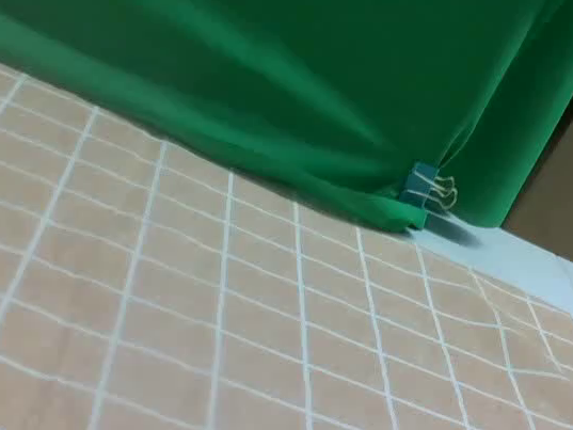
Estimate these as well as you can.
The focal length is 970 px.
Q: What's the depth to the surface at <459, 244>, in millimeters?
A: 603
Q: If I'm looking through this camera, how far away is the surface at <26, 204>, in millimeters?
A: 417
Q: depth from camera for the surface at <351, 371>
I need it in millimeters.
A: 424
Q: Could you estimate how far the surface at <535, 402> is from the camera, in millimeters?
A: 477
